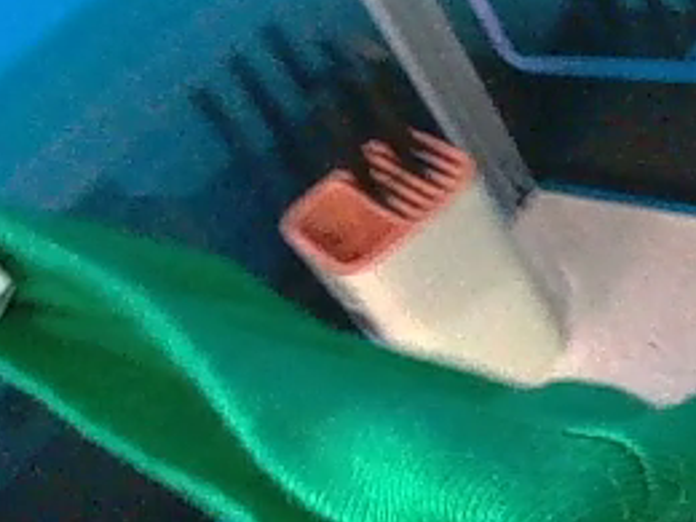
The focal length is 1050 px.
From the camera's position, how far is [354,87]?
979mm

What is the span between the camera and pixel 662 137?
2.914 feet

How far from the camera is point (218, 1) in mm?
882

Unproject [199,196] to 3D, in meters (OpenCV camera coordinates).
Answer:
(-0.120, -0.055, 0.904)

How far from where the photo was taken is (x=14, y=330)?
26.6 cm

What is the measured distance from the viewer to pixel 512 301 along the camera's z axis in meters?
0.821

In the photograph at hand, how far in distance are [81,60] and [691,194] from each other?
0.525 metres

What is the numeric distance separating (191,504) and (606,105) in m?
0.501

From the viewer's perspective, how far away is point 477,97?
1.032 metres

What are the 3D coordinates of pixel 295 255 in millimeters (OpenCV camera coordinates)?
(-44, -6, 973)

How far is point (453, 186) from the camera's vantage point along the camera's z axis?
0.764 m

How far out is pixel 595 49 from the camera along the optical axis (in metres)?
0.867

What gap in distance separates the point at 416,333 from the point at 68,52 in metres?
0.333

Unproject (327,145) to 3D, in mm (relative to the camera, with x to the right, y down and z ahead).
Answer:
(-16, -106, 972)

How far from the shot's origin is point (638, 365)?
819mm

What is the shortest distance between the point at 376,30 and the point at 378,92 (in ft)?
0.190
